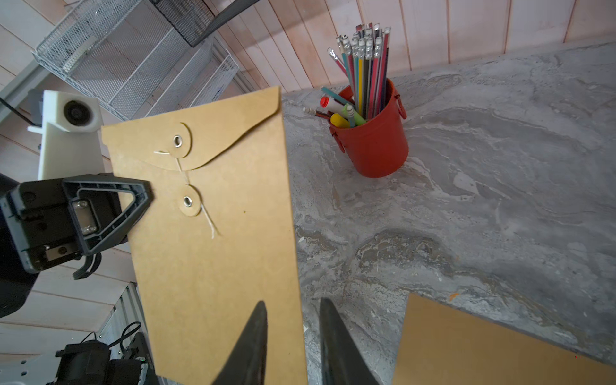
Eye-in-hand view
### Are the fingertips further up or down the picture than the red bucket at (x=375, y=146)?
down

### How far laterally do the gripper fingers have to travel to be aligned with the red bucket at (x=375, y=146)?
113 millimeters to the right

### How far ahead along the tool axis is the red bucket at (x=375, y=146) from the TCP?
243 millimeters

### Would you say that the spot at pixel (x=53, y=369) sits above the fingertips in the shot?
no

